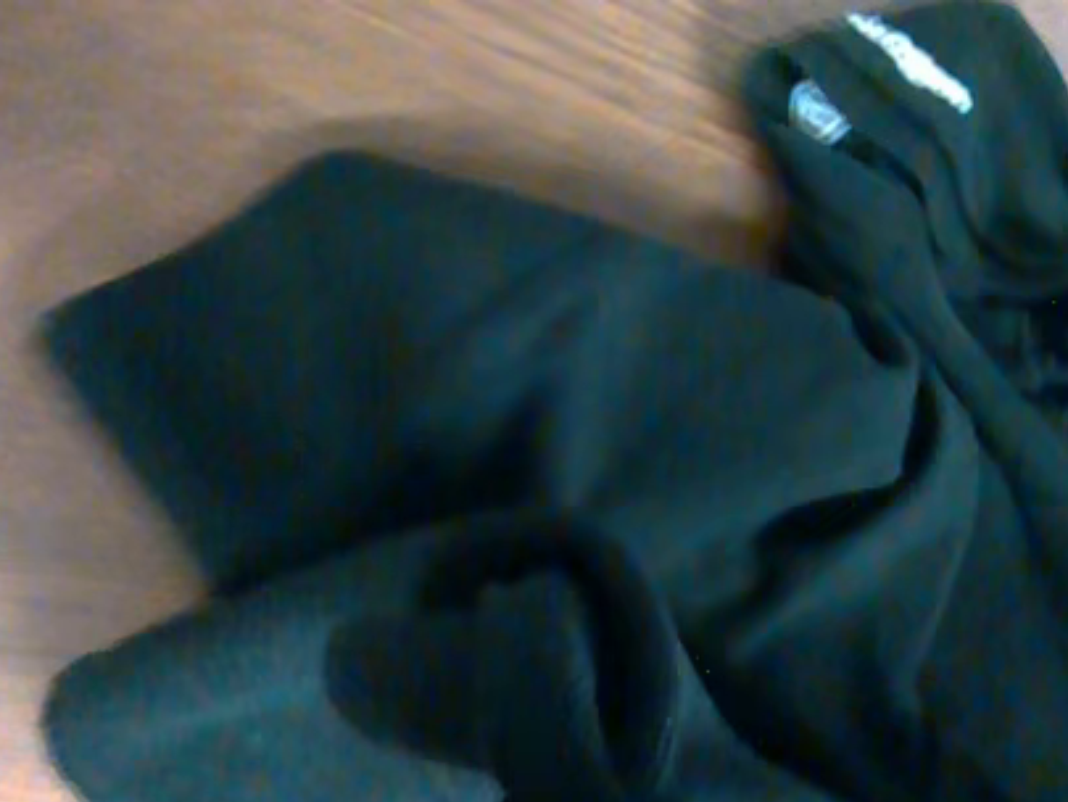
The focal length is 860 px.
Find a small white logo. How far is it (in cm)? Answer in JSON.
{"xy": [818, 120], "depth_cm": 22.4}
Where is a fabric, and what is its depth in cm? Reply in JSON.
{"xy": [708, 647], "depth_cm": 21.7}
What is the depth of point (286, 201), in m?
0.18
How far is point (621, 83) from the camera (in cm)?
22.6
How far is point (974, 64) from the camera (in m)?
0.24
